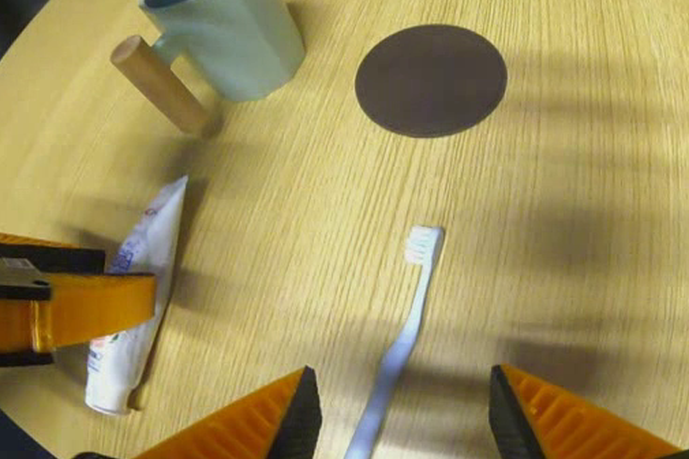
how wide would u say the dark round coaster at <434, 73> is
Answer:
About 9 cm.
How far does the white toothbrush at <422, 241> lie from the point of view of this shot?
Answer:
That's 20 cm.
camera to the white toothpaste tube at <119, 353> distance pls
Answer:
It's 19 cm away.
Say the depth of the dark round coaster at <434, 73>.
Answer:
About 24 cm from the camera.
